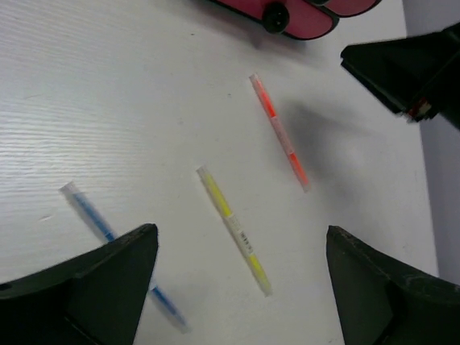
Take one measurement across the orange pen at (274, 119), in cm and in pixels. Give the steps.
Actual size ≈ 15.2 cm
Opposite edges: (253, 74), (308, 189)
Size in pixels = √((308 − 253)² + (189 − 74)²) = 127 px
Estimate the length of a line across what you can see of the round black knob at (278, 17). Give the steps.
Actual size ≈ 2.8 cm
Opposite edges: (262, 17), (288, 17)
Size in pixels = 288 − 262 = 26 px
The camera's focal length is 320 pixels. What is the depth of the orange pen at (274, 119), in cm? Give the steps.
Depth = focal length × actual size / size in pixels = 320 × 15.2 / 127 = 38.3 cm
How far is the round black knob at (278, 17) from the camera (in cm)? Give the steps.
Depth = focal length × actual size / size in pixels = 320 × 2.8 / 26 = 34.5 cm
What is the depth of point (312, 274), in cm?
39.1
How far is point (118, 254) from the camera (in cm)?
10.7
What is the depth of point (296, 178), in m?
0.389
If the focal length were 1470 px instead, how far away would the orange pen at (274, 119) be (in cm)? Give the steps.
Depth = focal length × actual size / size in pixels = 1470 × 15.2 / 127 = 175.9 cm
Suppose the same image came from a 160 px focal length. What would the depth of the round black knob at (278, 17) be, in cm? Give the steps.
Depth = focal length × actual size / size in pixels = 160 × 2.8 / 26 = 17.2 cm
